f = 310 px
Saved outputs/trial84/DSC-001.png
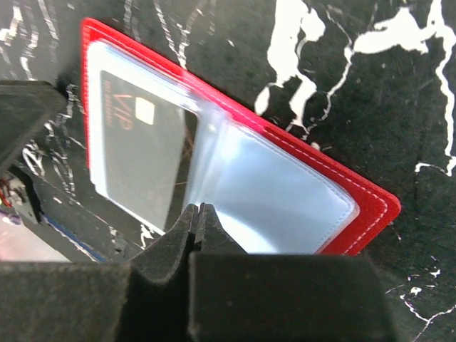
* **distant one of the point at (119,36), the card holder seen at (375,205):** the point at (119,36)
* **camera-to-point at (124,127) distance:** 15 cm
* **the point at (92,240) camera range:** 29 cm
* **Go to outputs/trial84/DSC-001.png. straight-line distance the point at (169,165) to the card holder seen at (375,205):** 9 cm
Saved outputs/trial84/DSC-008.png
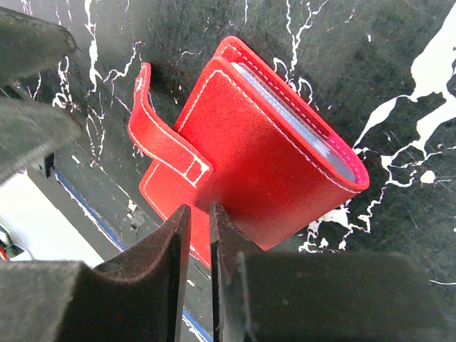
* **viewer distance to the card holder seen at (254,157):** 12 cm
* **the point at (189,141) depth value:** 13 cm
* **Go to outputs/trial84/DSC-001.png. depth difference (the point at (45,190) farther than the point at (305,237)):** 16 cm
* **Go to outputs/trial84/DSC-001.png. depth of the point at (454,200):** 10 cm
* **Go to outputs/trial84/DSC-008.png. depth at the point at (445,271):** 12 cm
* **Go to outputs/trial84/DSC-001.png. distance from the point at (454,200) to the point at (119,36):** 15 cm
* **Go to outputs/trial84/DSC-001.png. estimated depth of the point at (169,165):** 15 cm
